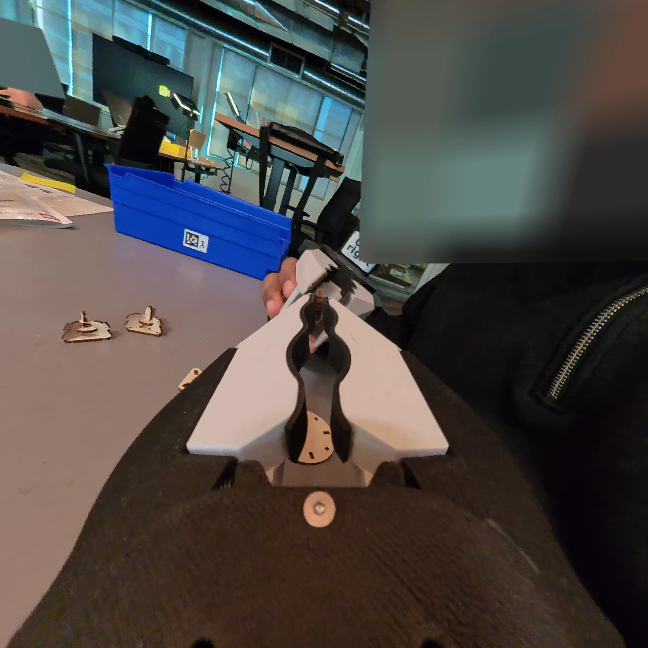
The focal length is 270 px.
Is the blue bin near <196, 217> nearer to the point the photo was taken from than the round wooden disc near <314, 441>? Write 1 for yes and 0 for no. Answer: 0
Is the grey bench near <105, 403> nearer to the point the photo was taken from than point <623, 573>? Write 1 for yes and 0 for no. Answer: 0
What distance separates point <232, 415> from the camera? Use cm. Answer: 7.2 centimetres
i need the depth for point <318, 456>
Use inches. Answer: 8.2 inches
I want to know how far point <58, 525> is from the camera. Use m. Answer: 0.128 metres
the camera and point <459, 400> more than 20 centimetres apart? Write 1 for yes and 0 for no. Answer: 0
